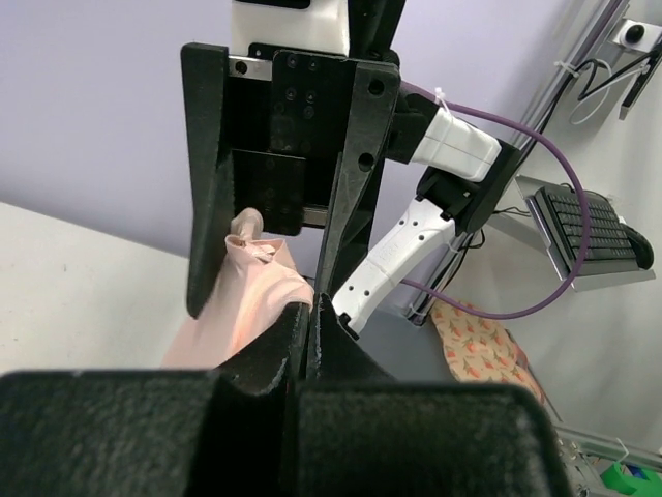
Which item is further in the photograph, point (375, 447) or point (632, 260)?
point (632, 260)

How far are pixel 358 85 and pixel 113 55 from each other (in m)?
0.620

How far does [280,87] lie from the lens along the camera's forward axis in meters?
0.194

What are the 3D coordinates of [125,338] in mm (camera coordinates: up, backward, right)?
(-121, -559, -283)

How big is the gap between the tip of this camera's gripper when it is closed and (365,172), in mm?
69

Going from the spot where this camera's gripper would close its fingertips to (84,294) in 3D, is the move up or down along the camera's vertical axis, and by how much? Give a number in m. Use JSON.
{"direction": "down", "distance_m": 0.047}

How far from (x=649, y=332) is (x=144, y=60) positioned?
1237 mm

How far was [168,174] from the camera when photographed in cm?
72.9

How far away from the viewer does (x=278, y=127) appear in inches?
8.05

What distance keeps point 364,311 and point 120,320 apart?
0.352 m

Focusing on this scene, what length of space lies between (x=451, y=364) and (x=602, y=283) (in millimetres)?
291

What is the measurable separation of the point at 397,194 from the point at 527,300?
1.500ft

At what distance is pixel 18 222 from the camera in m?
0.671

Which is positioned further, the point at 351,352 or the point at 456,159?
the point at 456,159

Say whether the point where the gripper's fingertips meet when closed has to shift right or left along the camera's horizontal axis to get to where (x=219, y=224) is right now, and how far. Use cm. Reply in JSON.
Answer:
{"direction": "left", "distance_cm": 4.7}

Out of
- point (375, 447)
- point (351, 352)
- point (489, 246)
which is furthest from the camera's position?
point (489, 246)

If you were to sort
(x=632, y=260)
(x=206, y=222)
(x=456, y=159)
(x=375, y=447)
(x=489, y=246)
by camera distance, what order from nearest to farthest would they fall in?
(x=375, y=447) < (x=206, y=222) < (x=456, y=159) < (x=632, y=260) < (x=489, y=246)

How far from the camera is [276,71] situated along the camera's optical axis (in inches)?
7.48

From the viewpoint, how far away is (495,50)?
0.643m

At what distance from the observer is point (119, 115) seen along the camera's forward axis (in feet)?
2.220

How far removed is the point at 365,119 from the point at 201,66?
0.256 ft

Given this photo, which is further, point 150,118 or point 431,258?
point 431,258

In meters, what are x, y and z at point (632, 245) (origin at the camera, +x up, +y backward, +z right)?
(0.011, -0.803, 0.608)

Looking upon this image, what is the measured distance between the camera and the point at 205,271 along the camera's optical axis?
0.181 meters

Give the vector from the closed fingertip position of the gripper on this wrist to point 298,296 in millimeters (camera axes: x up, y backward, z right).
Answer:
(0, -5, -6)

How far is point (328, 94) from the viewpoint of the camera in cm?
19.5

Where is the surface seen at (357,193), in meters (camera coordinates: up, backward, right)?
(0.026, -0.184, 0.013)
